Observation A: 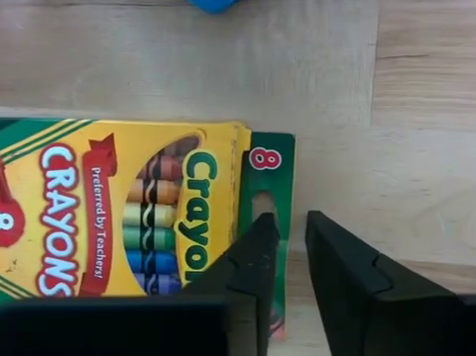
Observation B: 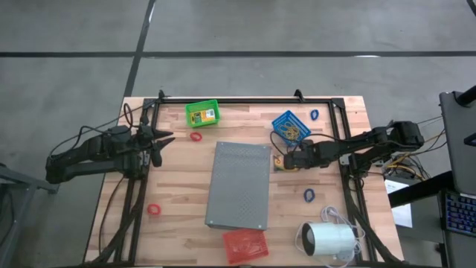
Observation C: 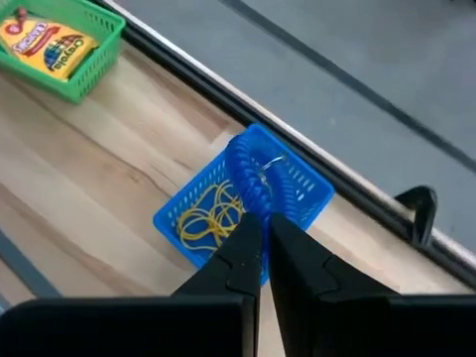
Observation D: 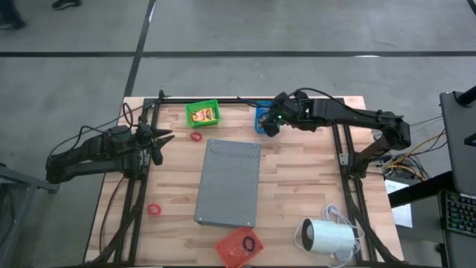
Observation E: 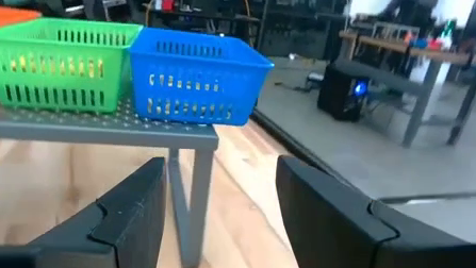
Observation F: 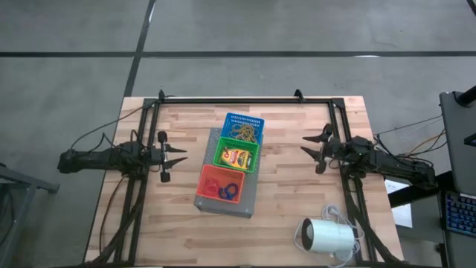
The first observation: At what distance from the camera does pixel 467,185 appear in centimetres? Pixel 467,185 appears at a camera distance of 9.0 cm.
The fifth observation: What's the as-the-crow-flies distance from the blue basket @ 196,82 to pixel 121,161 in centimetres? Taking depth into account, the blue basket @ 196,82 and pixel 121,161 are 26.2 cm apart.
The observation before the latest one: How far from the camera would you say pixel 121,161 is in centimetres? The estimated depth of pixel 121,161 from the camera is 47.5 cm.
